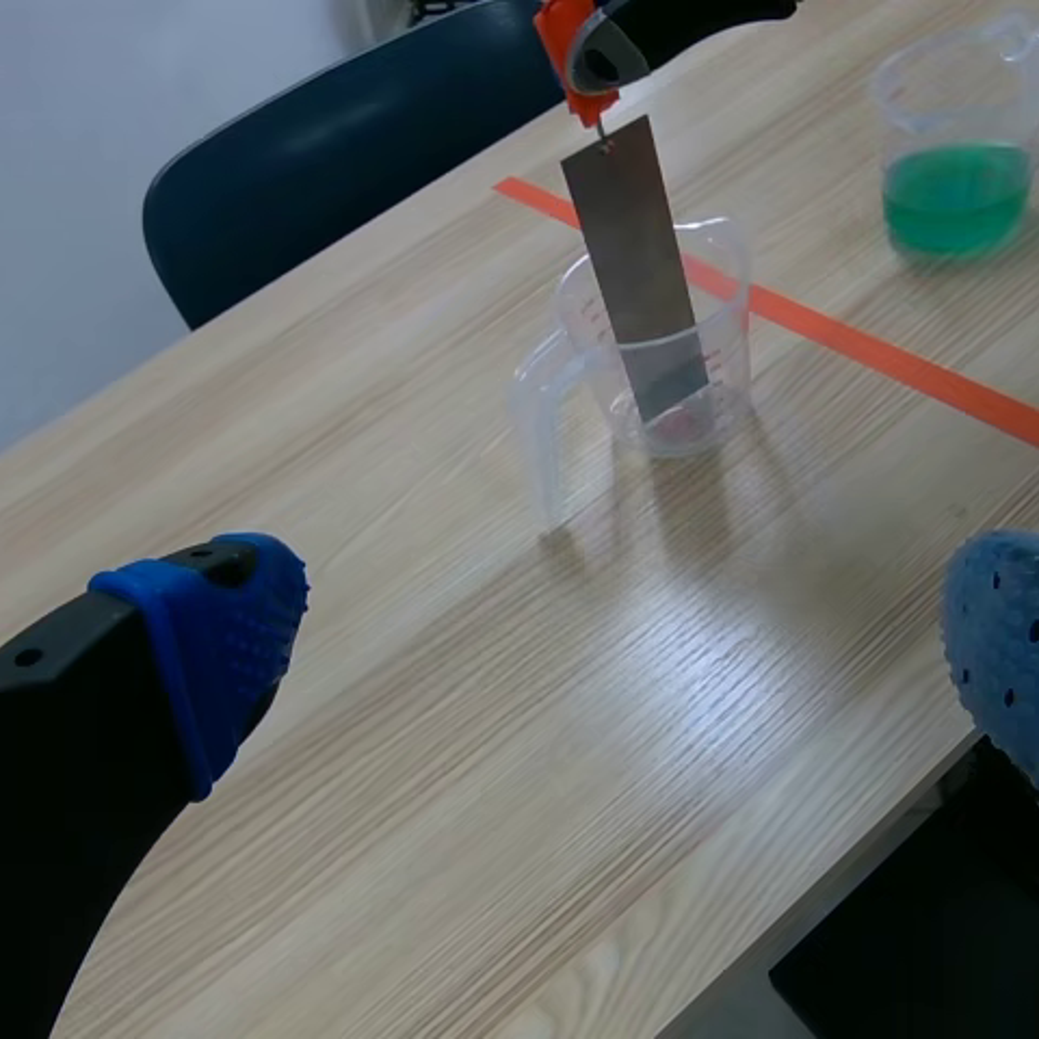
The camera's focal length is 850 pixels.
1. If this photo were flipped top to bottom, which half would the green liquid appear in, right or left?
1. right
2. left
1. right
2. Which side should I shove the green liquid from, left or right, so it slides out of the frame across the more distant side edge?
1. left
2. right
2. right
